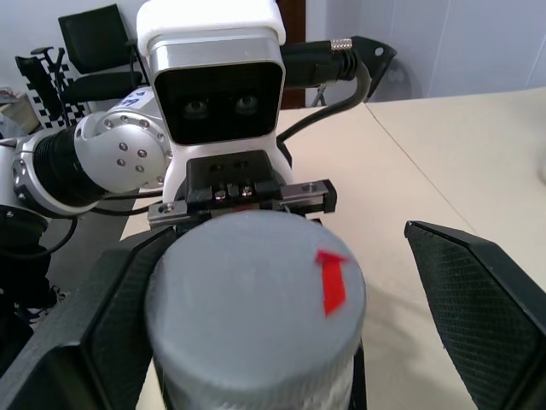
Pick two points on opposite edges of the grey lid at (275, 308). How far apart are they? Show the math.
Physical size ≈ 4.5 cm
Endpoints: (146, 308), (364, 308)
Size in pixels = 364 - 146 = 218 px
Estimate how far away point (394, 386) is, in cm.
22.9
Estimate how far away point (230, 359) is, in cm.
6.0
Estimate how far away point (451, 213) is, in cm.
36.9
